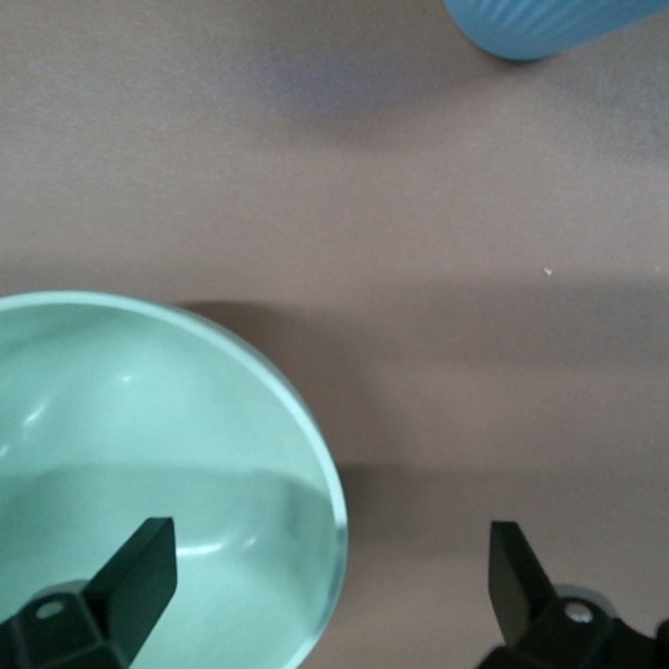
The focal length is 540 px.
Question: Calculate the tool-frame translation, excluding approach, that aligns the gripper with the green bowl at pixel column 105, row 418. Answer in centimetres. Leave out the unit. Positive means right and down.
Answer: [-8.0, -3.0]

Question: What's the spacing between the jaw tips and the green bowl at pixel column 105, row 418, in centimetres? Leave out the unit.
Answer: 8.8

